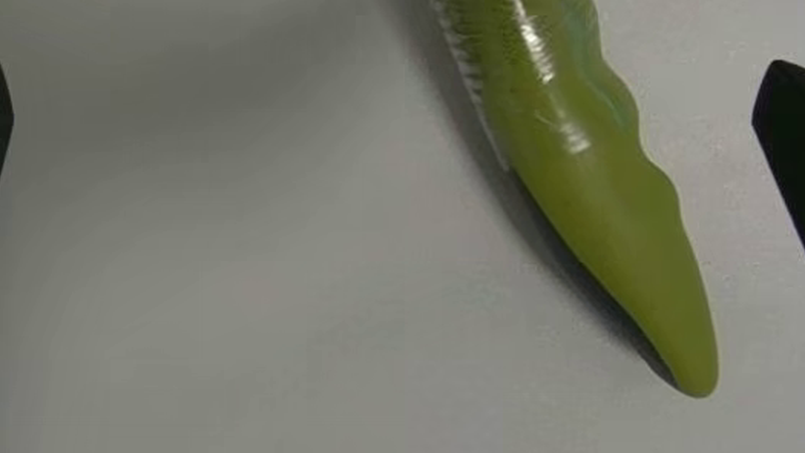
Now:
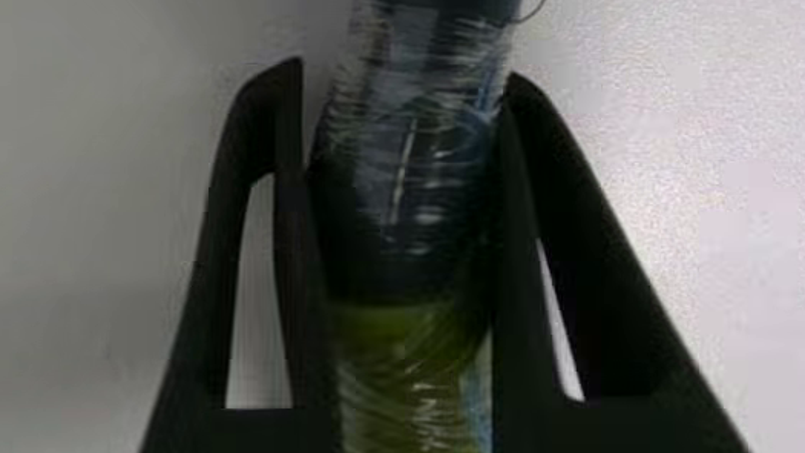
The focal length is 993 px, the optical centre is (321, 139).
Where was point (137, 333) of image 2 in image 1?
[338, 42]
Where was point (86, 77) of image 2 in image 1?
out of view
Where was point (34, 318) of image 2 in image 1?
[275, 51]
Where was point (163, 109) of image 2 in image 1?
out of view
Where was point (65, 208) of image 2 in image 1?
out of view
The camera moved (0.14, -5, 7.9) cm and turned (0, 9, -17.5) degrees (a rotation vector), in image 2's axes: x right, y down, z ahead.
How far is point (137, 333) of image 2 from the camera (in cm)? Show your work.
Same point in image 1: (338, 42)
Lens distortion: small
Corrected for the turn = (338, 42) rotated by (0, -9, 17.5) degrees = (212, 27)
Shift in y = 27 - 333 = -306 px
Pixels from centre = 27 - 139 = -112 px
Depth = (focal length · move down - pixels from centre · move ahead) / shift = (993 · (-5) - (-112) · 7.9) / (-306) = (-4965 - (-884.8)) / (-306) = -4080.2 / (-306) = 13.3 cm
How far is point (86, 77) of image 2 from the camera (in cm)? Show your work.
Same point in image 1: out of view, so can't triangulate
Depth by eye ≈ 12.6 cm
